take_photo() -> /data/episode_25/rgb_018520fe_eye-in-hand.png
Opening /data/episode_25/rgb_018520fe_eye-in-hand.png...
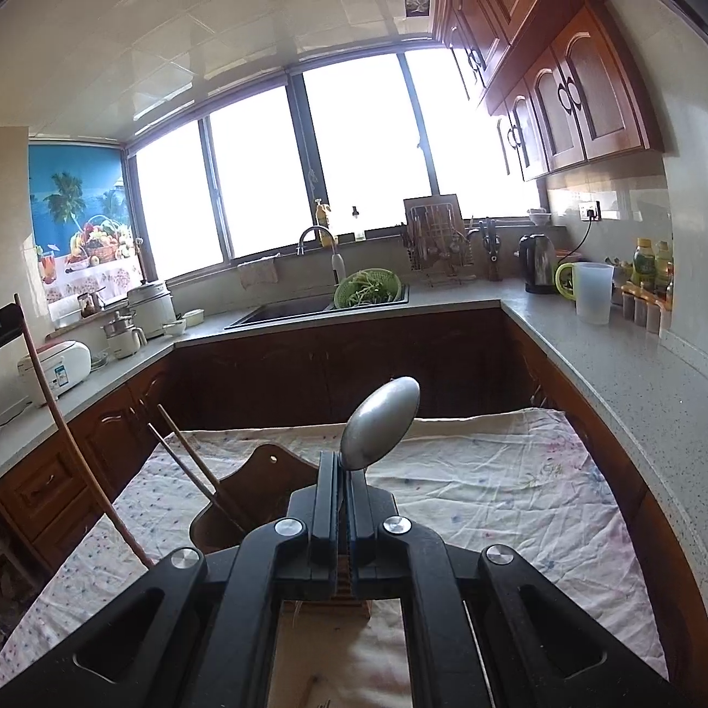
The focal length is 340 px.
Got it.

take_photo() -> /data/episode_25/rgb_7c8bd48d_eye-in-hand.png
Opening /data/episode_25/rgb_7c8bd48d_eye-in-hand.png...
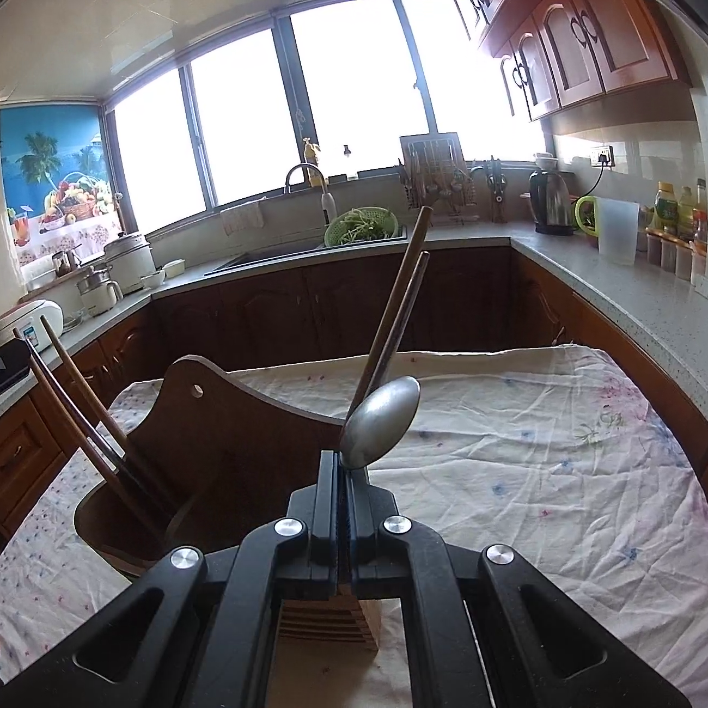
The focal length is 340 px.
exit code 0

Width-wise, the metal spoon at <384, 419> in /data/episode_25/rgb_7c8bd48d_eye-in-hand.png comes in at 0.017m.
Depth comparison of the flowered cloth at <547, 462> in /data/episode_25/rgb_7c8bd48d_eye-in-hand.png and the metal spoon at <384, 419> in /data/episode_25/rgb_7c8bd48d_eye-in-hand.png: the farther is the flowered cloth.
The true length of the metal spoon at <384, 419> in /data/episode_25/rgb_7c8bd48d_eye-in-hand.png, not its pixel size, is 0.038m.
